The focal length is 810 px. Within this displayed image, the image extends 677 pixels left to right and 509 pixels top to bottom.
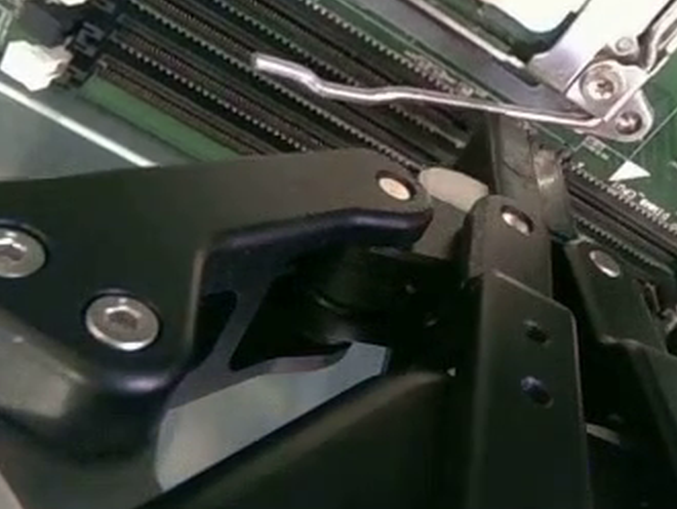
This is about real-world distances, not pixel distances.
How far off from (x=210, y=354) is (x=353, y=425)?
0.085ft

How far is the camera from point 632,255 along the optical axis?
18.5 centimetres

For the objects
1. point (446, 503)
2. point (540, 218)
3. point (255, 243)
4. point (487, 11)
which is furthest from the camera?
point (487, 11)

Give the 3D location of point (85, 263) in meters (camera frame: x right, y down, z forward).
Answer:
(-0.023, 0.001, 0.078)

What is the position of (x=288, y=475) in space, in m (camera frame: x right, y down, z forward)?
(-0.004, 0.019, 0.071)

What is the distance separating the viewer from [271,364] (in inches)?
4.32

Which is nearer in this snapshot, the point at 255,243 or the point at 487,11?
the point at 255,243

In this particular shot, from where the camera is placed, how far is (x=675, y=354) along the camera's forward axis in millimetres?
110

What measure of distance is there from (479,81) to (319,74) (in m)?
0.03

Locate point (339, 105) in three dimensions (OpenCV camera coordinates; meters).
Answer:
(0.000, -0.032, 0.173)

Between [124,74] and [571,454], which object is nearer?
[571,454]

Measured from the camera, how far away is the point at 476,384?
0.261 ft

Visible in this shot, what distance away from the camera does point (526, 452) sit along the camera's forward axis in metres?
0.07

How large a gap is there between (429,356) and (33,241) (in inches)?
1.85

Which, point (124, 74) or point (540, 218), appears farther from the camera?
point (124, 74)

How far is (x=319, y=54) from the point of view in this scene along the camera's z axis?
0.17 m

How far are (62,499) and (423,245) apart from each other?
0.194 ft

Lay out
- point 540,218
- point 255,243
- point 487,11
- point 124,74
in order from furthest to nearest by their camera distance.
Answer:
1. point 124,74
2. point 487,11
3. point 540,218
4. point 255,243

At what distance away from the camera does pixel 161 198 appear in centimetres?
9.1

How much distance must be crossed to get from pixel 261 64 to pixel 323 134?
0.02m

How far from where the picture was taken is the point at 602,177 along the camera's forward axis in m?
0.18

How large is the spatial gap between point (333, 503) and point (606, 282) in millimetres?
64

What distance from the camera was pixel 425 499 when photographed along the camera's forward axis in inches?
2.88
